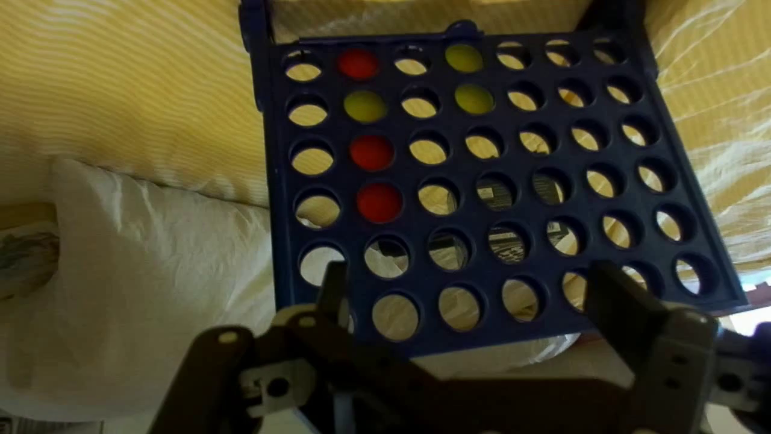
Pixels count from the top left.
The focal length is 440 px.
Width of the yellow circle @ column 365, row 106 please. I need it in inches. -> 1.0
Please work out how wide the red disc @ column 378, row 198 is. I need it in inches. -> 1.0
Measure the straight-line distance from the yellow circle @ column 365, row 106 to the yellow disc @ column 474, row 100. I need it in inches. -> 2.7
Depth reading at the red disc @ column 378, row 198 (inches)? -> 9.6
